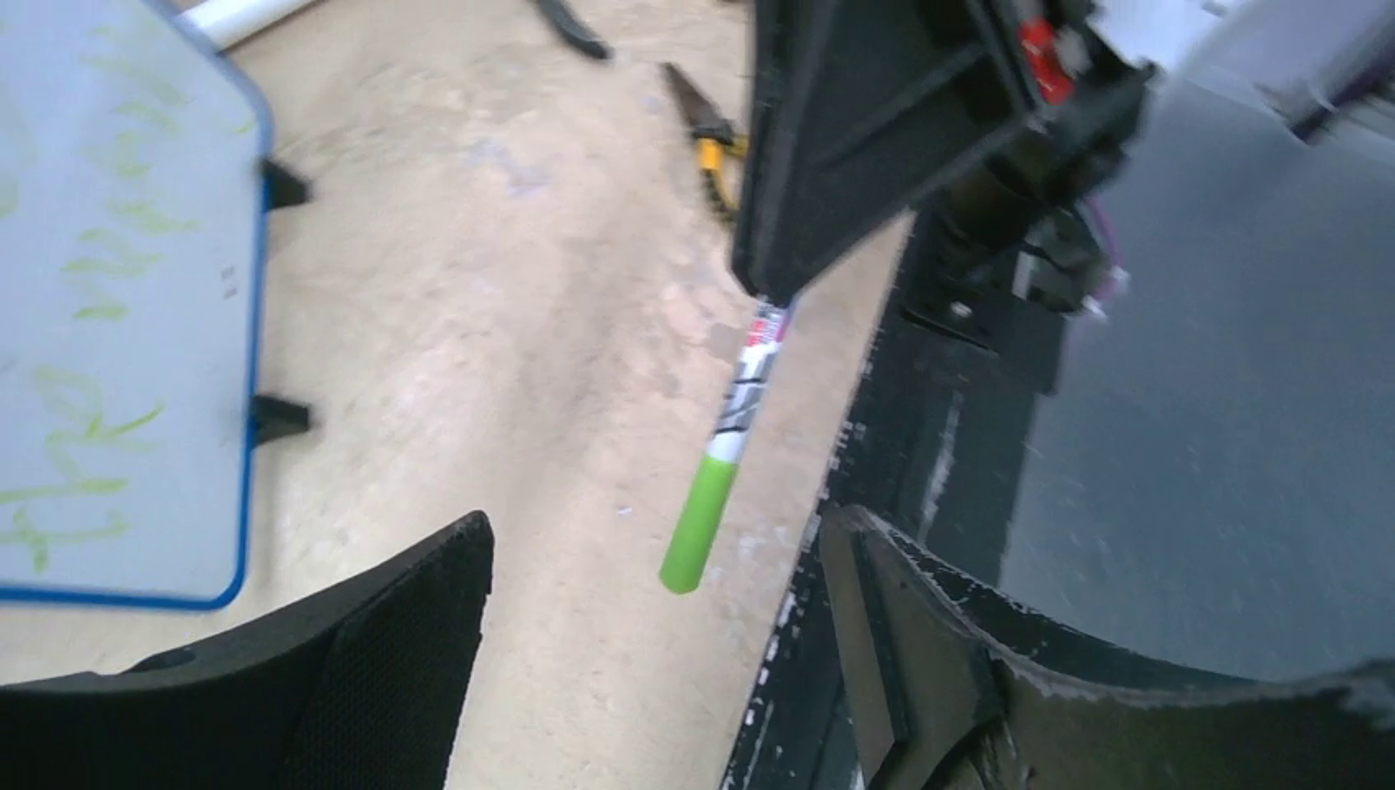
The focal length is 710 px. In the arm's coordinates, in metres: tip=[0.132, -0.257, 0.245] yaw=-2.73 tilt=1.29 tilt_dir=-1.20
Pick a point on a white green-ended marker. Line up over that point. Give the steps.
White green-ended marker: at (695, 534)
Where the gripper would land: (622, 646)
Error right in the image ≈ 0.013 m
Error up in the image ≈ 0.013 m
Image right, in the arm's axes = (cos(yaw), sin(yaw)) = (cos(-2.73), sin(-2.73)) = (-0.916, -0.400)
Image up, in the arm's axes = (-sin(yaw), cos(yaw)) = (0.400, -0.916)
Move = error right × image right + error up × image up = 0.013 × (-0.916, -0.400) + 0.013 × (0.400, -0.916) = (-0.007, -0.017) m
Goal = tip + move = (0.132, -0.257) + (-0.007, -0.017) = (0.125, -0.274) m
Distance to move = √((-0.007)² + (-0.017)²) = 0.018 m
Already lined up (within 0.02 m)? 0.018 < 0.02, so yes
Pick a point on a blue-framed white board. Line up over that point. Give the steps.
Blue-framed white board: at (132, 114)
Where the gripper would land: (622, 646)
Error right in the image ≈ -0.239 m
Error up in the image ≈ 0.212 m
Image right, in the arm's axes = (cos(yaw), sin(yaw)) = (cos(-2.73), sin(-2.73)) = (-0.916, -0.400)
Image up, in the arm's axes = (-sin(yaw), cos(yaw)) = (0.400, -0.916)
Move = error right × image right + error up × image up = -0.239 × (-0.916, -0.400) + 0.212 × (0.400, -0.916) = (0.304, -0.099) m
Goal = tip + move = (0.132, -0.257) + (0.304, -0.099) = (0.436, -0.356) m
Distance to move = √(0.304² + (-0.099)²) = 0.320 m
Already lined up (within 0.02 m)? 0.320 ≥ 0.02, so no
